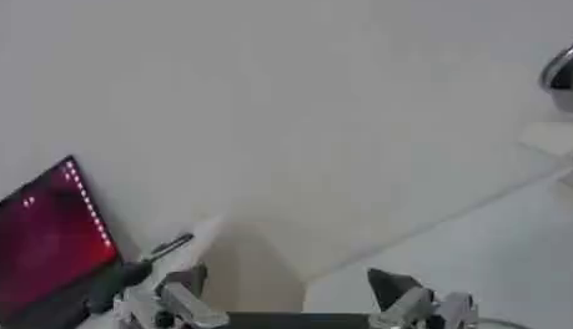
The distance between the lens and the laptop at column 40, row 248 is 35.4 inches.
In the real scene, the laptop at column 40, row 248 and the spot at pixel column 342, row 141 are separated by 28.1 inches, point to point.
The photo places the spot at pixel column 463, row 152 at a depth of 27.5 inches.
